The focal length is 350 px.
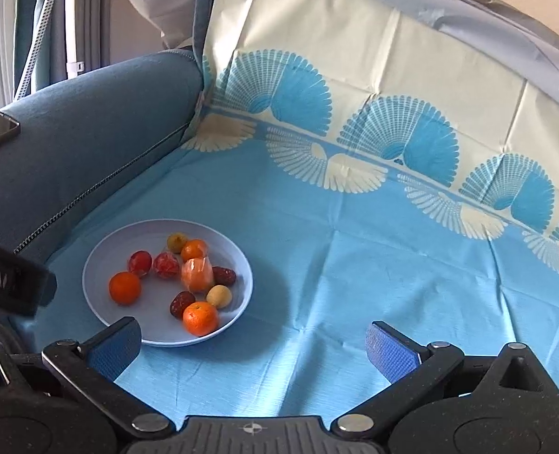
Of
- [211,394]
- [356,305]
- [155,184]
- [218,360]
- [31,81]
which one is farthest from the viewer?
[31,81]

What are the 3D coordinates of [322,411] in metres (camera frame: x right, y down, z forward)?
(0.045, 0.182, 0.309)

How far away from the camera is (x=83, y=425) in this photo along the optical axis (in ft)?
0.158

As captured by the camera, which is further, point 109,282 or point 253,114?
point 253,114

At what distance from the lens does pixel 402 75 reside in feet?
2.150

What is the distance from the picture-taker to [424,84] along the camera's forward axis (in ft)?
2.135

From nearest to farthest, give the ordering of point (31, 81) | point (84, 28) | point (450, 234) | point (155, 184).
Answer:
point (155, 184), point (450, 234), point (31, 81), point (84, 28)

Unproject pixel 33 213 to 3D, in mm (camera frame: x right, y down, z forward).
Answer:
(-296, -19, 345)

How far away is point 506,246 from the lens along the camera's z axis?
609mm

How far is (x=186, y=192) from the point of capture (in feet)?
1.818

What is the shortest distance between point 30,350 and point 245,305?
24.8cm

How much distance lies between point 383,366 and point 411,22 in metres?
0.726

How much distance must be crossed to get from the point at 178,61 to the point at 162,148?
0.219 metres

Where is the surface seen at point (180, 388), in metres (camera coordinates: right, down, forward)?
(-0.095, 0.156, 0.302)

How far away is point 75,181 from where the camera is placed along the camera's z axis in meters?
0.416

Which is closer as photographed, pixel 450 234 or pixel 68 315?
pixel 68 315

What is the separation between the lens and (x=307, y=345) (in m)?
0.370

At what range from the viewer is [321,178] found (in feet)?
2.224

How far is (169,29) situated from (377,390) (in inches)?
33.98

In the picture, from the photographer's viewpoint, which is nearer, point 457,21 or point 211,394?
point 211,394

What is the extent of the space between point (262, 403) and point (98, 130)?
427 millimetres

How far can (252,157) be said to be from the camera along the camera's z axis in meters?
0.693

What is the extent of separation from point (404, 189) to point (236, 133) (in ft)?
1.248
